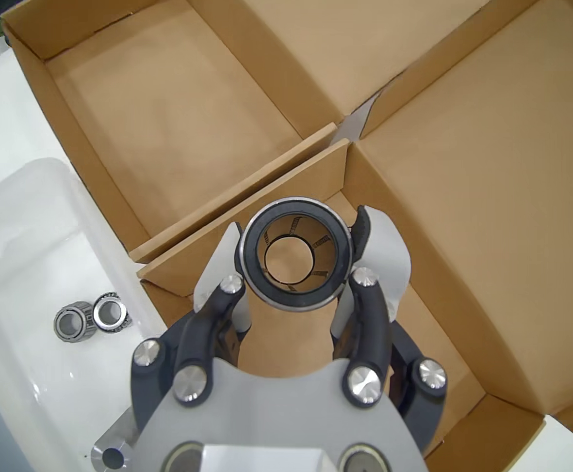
Prompt: Out of the large bearing near (x=252, y=254) and the spot at (x=128, y=249), which one is the farther away?
Response: the spot at (x=128, y=249)

Prompt: I need to know which of the spot at (x=130, y=110) and the spot at (x=426, y=141) is farther from the camera.
Response: the spot at (x=130, y=110)

Prompt: Distance of the spot at (x=303, y=249) from the lens? A rough figure will do.
Response: 25 centimeters

Prompt: Depth estimate for the spot at (x=151, y=426), please. A rough figure will do.
Response: 5 centimeters

Prompt: What's the z-distance of the spot at (x=345, y=196) from the camera? A rough figure will do.
Response: 25 centimeters

